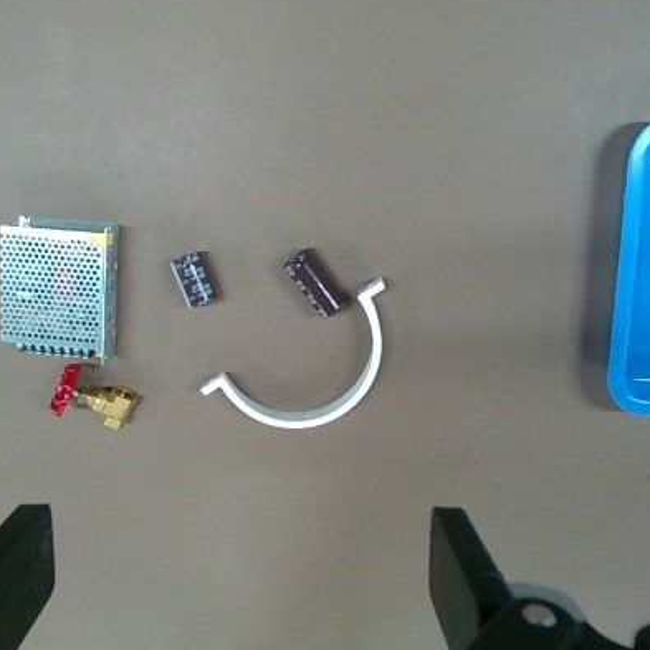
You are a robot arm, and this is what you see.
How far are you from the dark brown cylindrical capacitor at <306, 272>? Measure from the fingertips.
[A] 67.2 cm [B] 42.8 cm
B
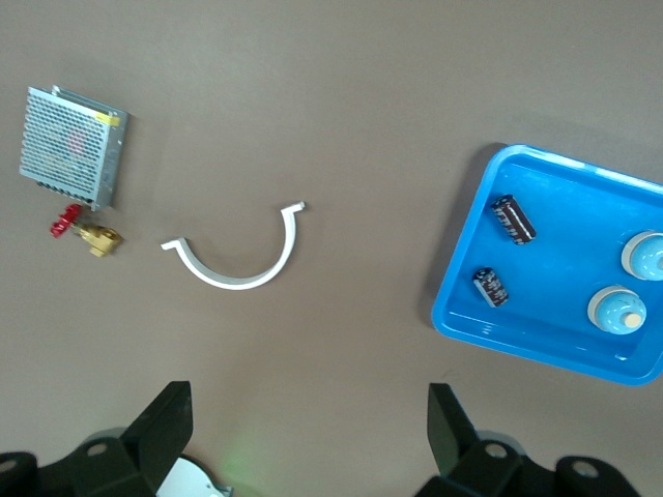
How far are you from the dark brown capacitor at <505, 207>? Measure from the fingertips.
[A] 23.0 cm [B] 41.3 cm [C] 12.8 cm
B
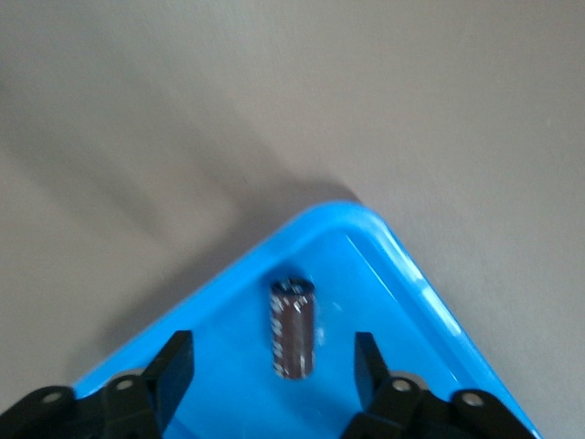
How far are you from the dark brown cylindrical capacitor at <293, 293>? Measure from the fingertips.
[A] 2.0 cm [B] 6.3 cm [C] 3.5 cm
B
